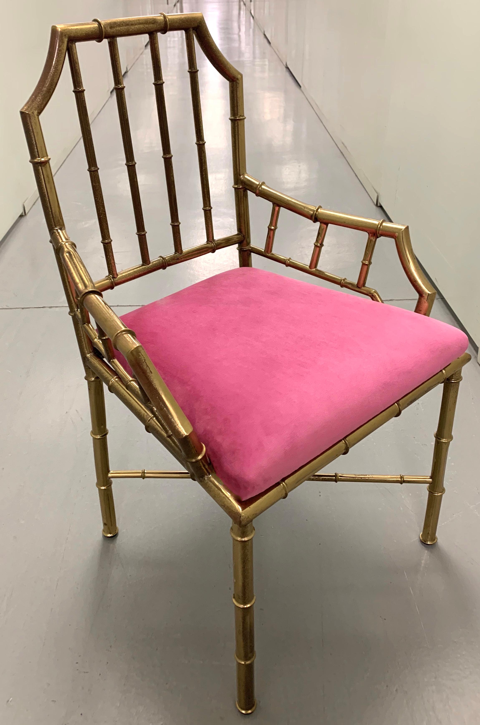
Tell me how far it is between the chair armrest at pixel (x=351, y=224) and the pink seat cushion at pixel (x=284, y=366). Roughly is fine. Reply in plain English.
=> The 3D distance between the chair armrest at pixel (x=351, y=224) and the pink seat cushion at pixel (x=284, y=366) comes to 34 centimetres.
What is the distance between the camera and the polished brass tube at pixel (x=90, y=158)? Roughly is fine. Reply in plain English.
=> The z-distance from the camera to the polished brass tube at pixel (x=90, y=158) is 144 centimetres.
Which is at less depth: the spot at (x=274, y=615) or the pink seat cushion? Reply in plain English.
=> Of the spot at (x=274, y=615) and the pink seat cushion, the camera is closer to the pink seat cushion.
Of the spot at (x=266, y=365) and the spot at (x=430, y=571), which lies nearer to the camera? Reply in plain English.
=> Comparing how far the spot at (x=266, y=365) and the spot at (x=430, y=571) are from the camera, the nearer is the spot at (x=266, y=365).
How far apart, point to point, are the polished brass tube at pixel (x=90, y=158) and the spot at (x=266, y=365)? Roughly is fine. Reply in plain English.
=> The segment joining the polished brass tube at pixel (x=90, y=158) and the spot at (x=266, y=365) has a length of 45 centimetres.
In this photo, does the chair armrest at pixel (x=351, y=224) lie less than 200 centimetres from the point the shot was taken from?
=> Yes.
